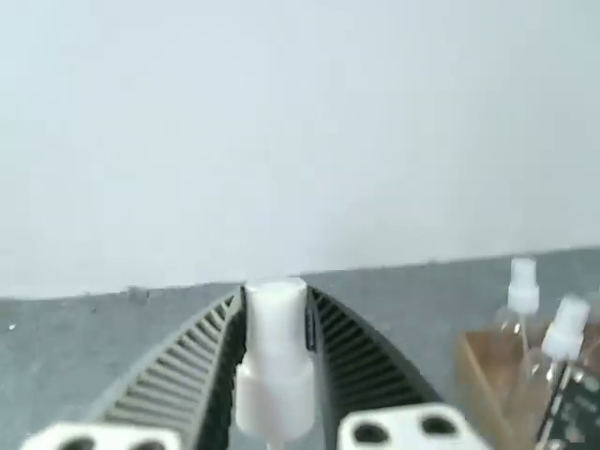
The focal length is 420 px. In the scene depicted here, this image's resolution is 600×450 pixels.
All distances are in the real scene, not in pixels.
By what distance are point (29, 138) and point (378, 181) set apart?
45.0 cm

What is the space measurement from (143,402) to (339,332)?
0.047m

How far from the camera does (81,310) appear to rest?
1.799 ft

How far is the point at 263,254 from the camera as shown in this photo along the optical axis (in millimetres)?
617

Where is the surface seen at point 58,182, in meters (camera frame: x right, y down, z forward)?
(-0.316, -0.059, 0.558)

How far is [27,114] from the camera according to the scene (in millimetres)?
510

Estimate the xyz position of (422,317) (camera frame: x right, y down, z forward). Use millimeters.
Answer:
(147, 107, 506)

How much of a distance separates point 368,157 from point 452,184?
127mm

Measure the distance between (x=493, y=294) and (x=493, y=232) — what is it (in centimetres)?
12.7

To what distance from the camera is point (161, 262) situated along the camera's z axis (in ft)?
2.013

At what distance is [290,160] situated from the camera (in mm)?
563

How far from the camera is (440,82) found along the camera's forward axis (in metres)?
0.516

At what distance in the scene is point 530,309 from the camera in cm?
38.4

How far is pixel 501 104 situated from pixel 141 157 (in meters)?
0.461

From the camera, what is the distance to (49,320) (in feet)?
1.759

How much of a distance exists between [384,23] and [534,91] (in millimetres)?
209

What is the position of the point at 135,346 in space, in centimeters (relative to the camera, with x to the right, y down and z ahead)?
(-18.9, 13.7, 49.1)

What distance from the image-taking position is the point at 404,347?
469mm
